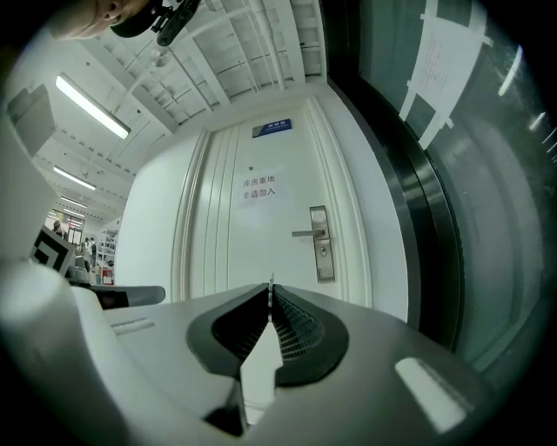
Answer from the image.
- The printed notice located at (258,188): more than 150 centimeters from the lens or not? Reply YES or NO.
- NO
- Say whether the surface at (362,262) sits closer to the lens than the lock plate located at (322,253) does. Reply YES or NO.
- YES
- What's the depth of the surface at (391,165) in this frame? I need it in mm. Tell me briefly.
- Measured from the camera, the surface at (391,165) is 431 millimeters away.
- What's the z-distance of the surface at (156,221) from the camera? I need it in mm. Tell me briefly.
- The surface at (156,221) appears at a camera distance of 846 millimeters.
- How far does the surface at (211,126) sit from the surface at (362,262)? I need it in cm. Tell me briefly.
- Taking depth into account, the surface at (362,262) and the surface at (211,126) are 148.5 centimeters apart.
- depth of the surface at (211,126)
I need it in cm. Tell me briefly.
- The surface at (211,126) has a depth from the camera of 98.7 centimeters.
